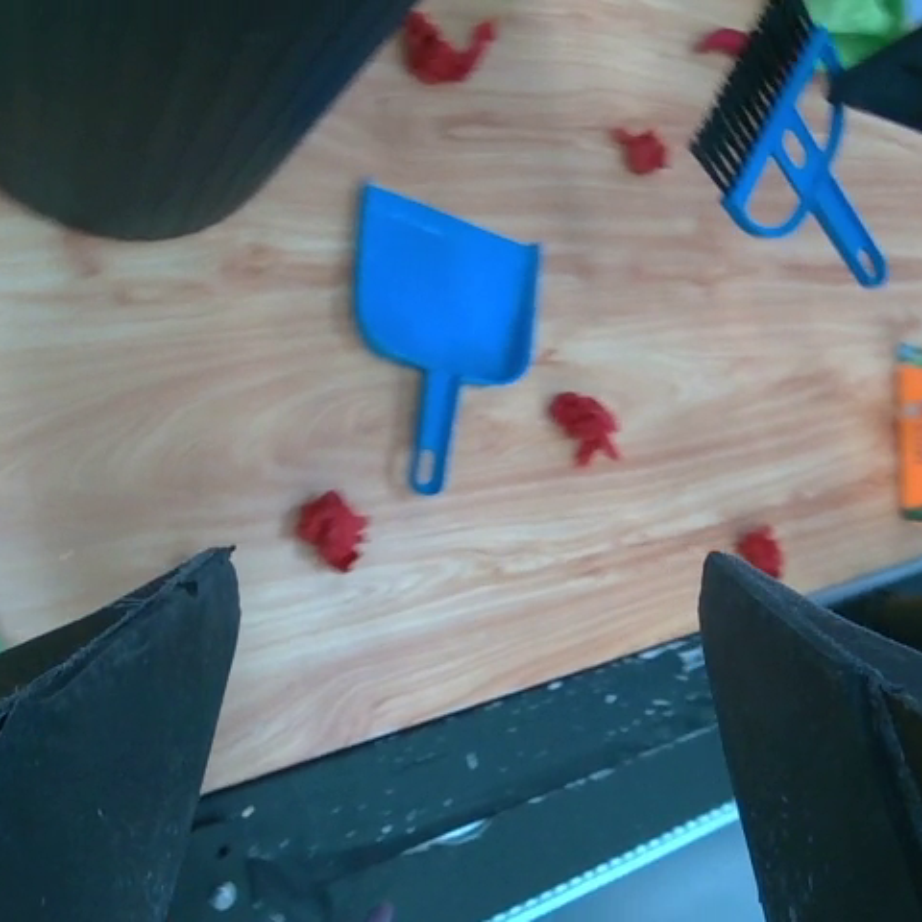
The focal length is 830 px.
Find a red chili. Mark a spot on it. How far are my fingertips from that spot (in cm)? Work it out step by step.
Where the fingertips would meet: at (466, 567), depth: about 14.9 cm
Red chili: at (438, 66), depth: about 52.1 cm
Forward = object depth - fingertip depth = 52.1 - 14.9 = 37.2 cm
Right of the fingertips: about -2.1 cm
Down from the fingertips: about -27.2 cm
Total distance = sqrt(forward^2 + right^2 + down^2) = sqrt(37.2^2 + (-2.1)^2 + (-27.2)^2) = 46.1 cm
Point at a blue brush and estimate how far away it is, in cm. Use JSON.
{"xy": [744, 133], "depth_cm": 36.8}
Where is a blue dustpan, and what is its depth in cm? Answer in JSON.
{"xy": [444, 277], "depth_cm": 51.8}
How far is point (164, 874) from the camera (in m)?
0.11
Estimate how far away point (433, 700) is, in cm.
48.3
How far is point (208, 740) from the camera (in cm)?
12.9
